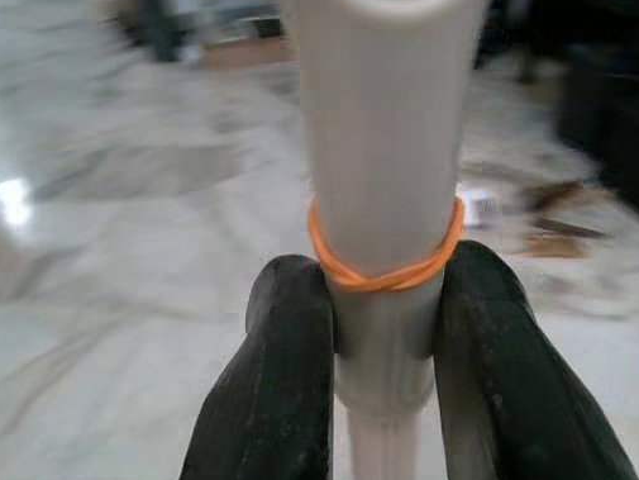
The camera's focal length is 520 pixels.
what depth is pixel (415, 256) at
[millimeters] 73 mm
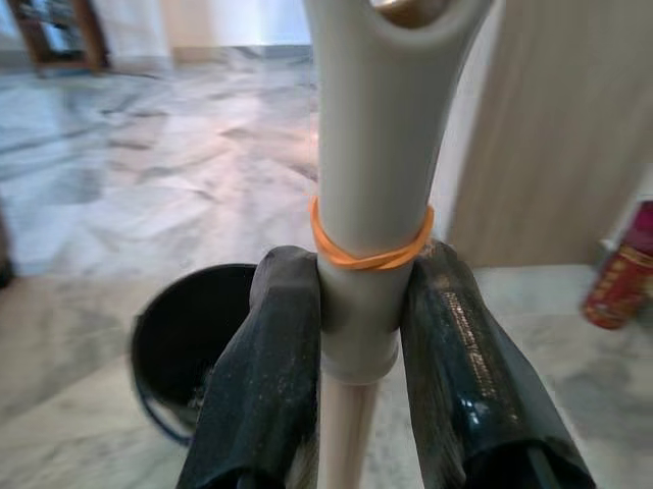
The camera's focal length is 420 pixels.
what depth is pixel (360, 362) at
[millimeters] 101 mm
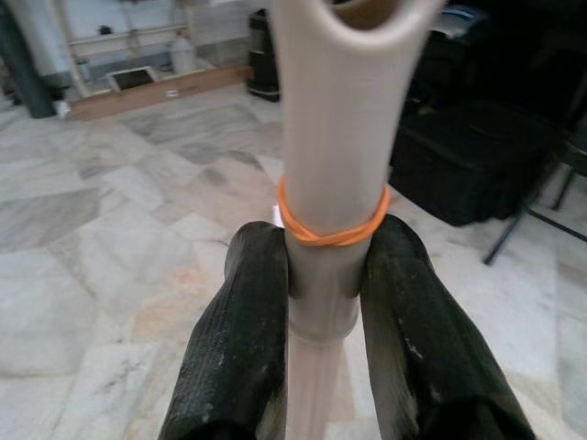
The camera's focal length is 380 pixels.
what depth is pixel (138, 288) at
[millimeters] 1033 mm
